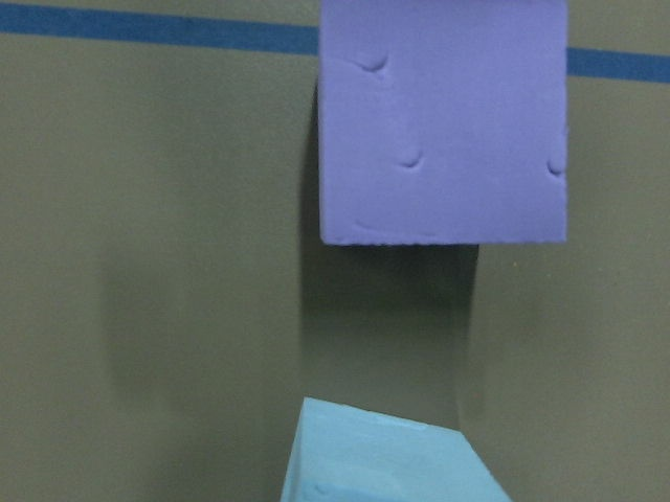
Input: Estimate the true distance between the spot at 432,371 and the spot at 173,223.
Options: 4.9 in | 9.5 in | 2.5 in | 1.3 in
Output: 4.9 in
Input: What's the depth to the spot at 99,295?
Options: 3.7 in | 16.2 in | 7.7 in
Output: 7.7 in
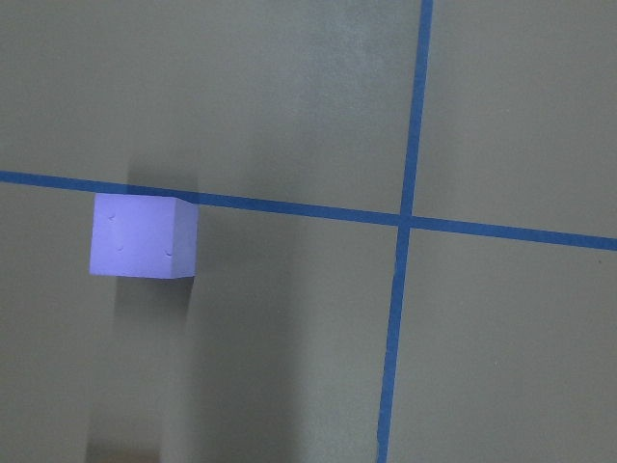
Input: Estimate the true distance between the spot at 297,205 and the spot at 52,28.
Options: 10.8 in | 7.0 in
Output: 10.8 in
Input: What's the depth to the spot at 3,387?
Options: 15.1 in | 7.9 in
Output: 15.1 in
